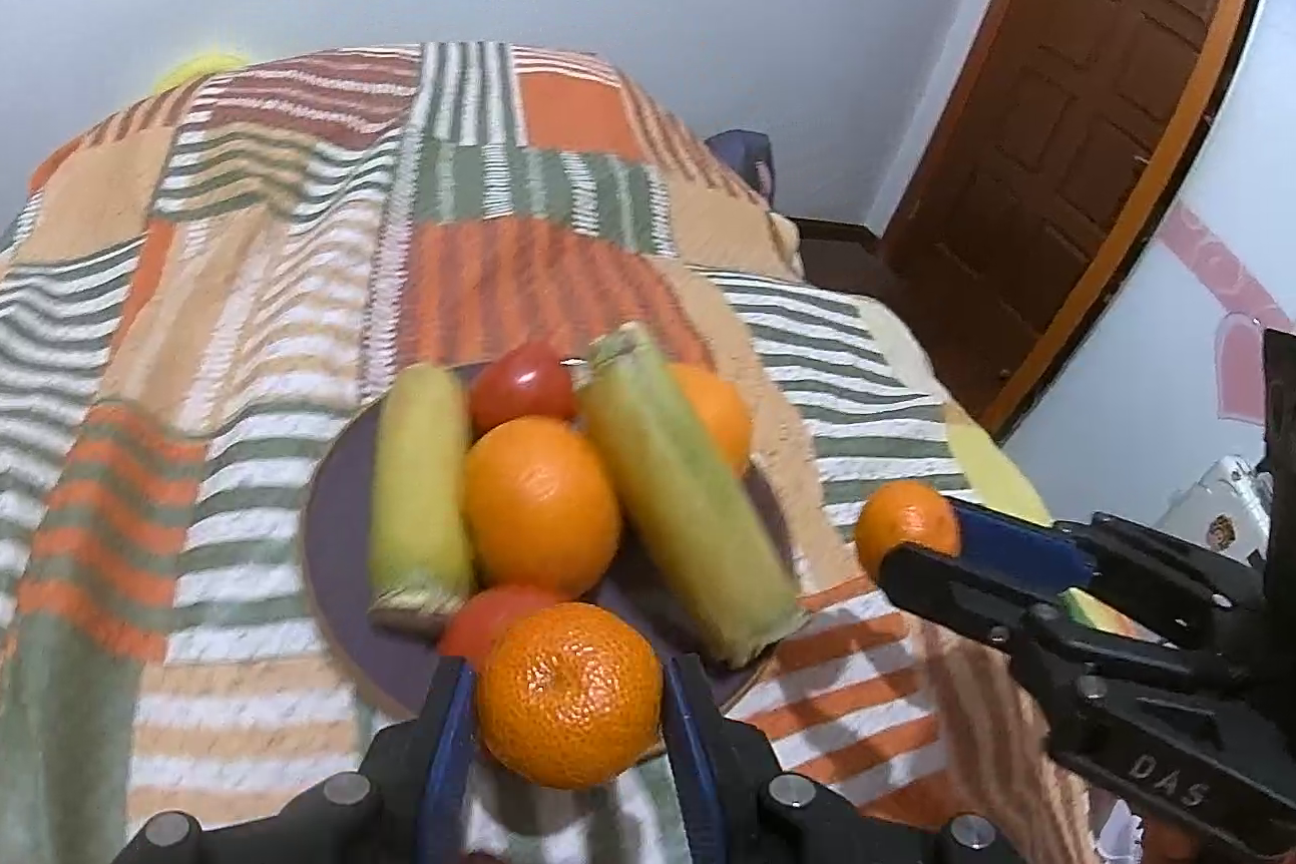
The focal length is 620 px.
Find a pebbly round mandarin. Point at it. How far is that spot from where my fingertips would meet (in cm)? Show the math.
Where the fingertips would meet: pixel (572, 677), depth: about 13.1 cm
Pebbly round mandarin: pixel (569, 693), depth: about 10.6 cm
Ahead = object depth - fingertip depth = 10.6 - 13.1 = -2.5 cm
Right of the fingertips: about 0.0 cm
Down from the fingertips: about -0.4 cm
Straight-line distance = sqrt(ahead^2 + right^2 + down^2) = sqrt((-2.5)^2 + 0.0^2 + (-0.4)^2) = 2.5 cm
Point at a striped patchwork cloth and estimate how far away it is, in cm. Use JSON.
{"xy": [69, 510], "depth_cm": 18.0}
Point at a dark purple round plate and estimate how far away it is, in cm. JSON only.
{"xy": [332, 530], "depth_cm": 21.5}
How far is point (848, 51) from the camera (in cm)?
128.7
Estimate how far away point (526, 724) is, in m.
0.104
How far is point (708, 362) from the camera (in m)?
0.325
